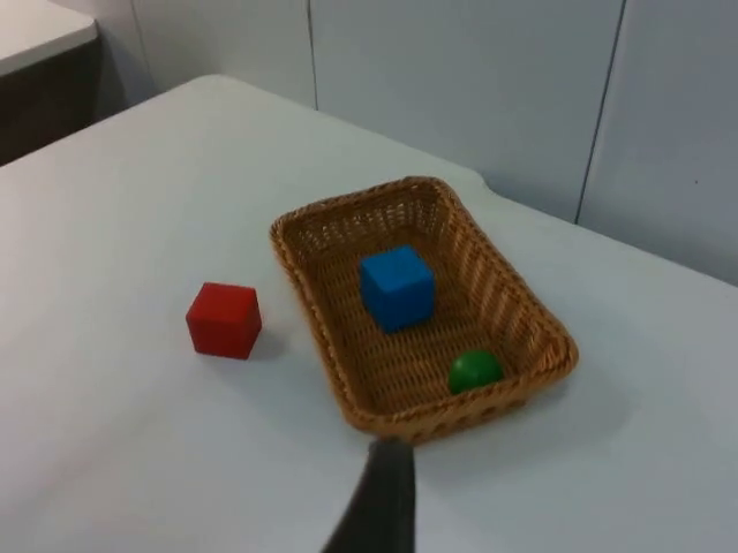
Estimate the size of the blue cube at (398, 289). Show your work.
Physical size ~ 7.1 cm
Opposite edges: (387, 251), (410, 326)
Size in the image = sqrt((410 - 387)**2 + (326 - 251)**2) = 78 px
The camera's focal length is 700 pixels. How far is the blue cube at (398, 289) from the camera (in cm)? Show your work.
Distance = focal length * physical size / size in the image = 700 * 7.1 / 78 = 63.7 cm
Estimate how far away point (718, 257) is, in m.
0.725
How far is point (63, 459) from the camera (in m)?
0.555
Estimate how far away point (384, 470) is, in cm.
10.2
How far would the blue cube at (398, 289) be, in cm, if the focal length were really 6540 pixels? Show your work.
Distance = focal length * physical size / size in the image = 6540 * 7.1 / 78 = 595.3 cm
